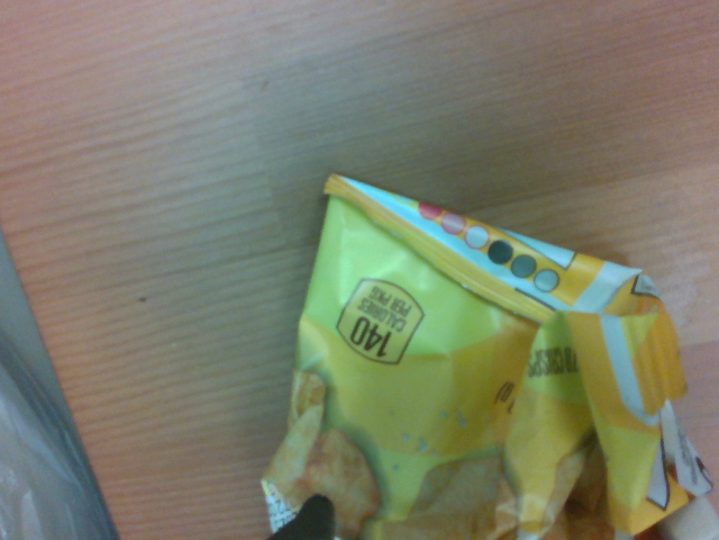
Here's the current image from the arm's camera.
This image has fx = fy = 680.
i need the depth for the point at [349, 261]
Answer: Its depth is about 13.7 centimetres.
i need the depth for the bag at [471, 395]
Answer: Its depth is about 13.4 centimetres.
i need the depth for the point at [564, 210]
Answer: Its depth is about 14.2 centimetres.
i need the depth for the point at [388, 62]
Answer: Its depth is about 13.6 centimetres.
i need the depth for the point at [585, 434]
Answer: Its depth is about 11.3 centimetres.
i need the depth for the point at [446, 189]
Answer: Its depth is about 14.2 centimetres.
